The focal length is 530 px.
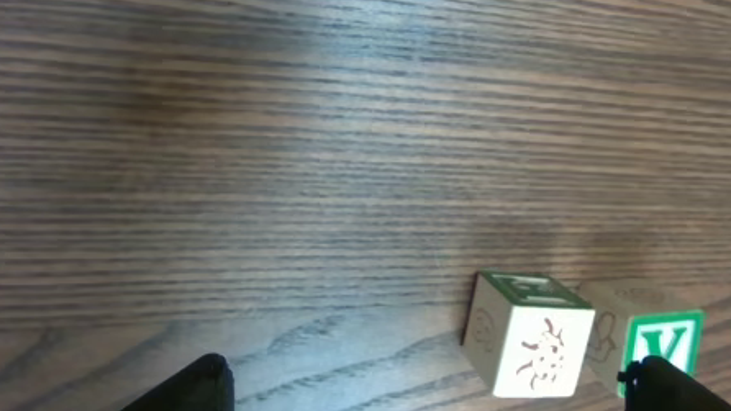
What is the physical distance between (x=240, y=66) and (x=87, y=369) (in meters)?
0.100

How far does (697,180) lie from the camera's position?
189 mm

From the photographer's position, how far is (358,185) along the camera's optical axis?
6.59 inches

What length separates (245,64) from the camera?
153 millimetres

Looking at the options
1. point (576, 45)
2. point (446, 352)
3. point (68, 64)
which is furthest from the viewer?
point (446, 352)

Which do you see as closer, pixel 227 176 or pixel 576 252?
pixel 227 176

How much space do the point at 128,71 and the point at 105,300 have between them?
6.6 centimetres

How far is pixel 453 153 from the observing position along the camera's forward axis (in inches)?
6.68

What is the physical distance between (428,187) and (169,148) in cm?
7.7

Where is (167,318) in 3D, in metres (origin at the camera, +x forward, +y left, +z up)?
(0.168, 0.059, -0.034)

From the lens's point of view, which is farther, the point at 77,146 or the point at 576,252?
the point at 576,252

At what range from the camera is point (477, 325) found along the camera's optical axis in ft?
0.580

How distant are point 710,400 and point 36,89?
6.46 inches

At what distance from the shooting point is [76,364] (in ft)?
0.548

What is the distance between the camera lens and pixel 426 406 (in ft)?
0.631

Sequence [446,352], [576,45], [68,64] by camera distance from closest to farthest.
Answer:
[68,64] → [576,45] → [446,352]

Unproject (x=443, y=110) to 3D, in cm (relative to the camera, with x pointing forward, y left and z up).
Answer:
(16.6, -2.5, 3.0)

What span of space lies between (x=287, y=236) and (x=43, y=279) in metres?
0.067

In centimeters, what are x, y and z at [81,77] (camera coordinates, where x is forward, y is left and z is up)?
(14.8, 7.4, 3.4)

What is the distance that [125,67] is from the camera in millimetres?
149

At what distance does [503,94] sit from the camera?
0.550ft

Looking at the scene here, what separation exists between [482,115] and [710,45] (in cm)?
9.0
